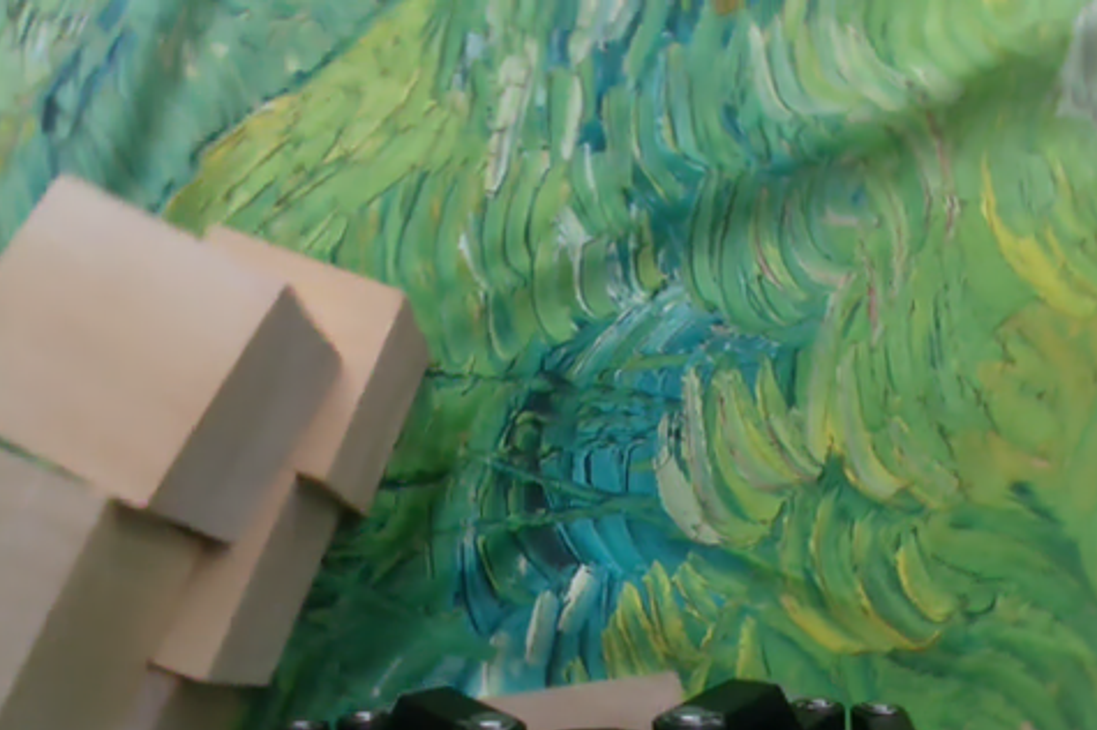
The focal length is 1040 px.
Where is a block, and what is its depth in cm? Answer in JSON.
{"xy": [130, 356], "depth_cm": 23.0}
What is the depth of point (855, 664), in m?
0.330
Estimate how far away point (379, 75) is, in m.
0.380
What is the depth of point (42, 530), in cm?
21.9
